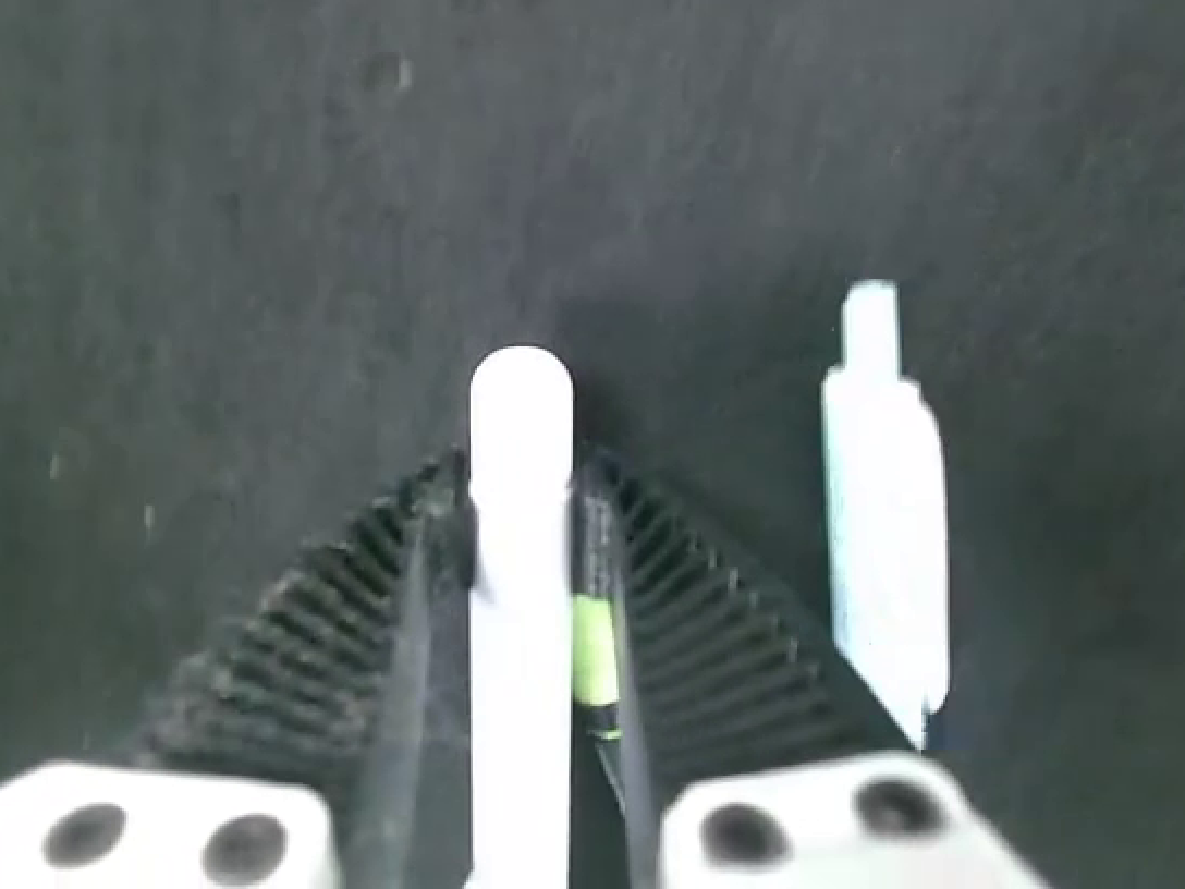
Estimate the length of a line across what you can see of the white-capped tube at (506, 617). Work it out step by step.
Real span ≈ 1.3 cm
Edge pixels: (471, 617), (569, 617)
Span in the image = 569 - 471 = 98 px
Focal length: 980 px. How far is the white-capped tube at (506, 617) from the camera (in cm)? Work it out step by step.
Distance = focal length * real span / span in the image = 980 * 1.3 / 98 = 13.0 cm
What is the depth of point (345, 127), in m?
0.118
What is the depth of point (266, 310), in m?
0.123
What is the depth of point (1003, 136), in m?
0.118
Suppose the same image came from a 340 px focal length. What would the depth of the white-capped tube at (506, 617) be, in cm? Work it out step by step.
Distance = focal length * real span / span in the image = 340 * 1.3 / 98 = 4.5 cm
